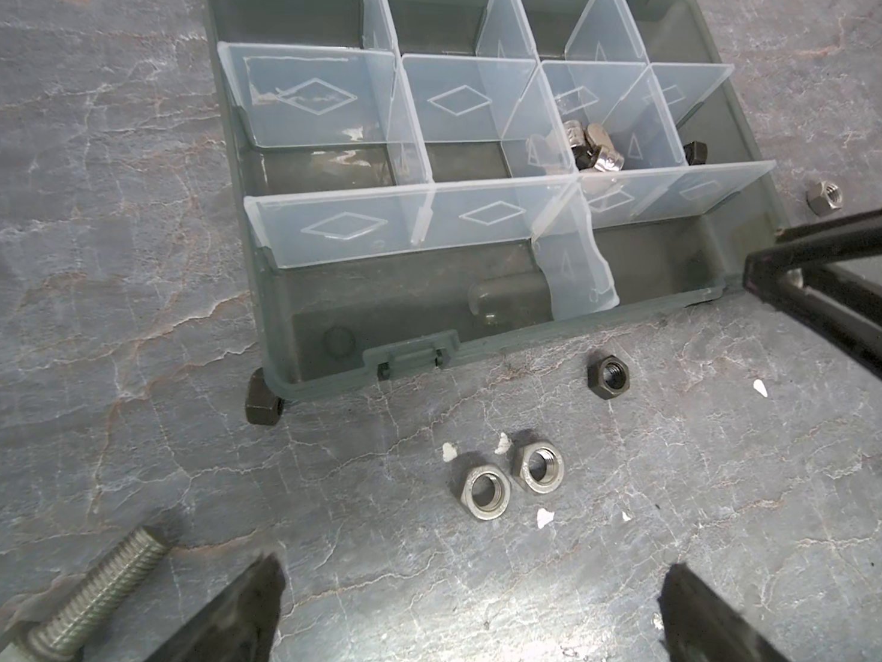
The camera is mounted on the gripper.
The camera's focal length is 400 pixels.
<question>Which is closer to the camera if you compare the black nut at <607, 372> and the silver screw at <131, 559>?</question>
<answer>the silver screw</answer>
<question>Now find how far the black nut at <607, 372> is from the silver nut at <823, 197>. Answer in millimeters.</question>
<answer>about 256 mm</answer>
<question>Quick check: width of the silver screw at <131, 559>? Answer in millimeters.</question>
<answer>about 15 mm</answer>
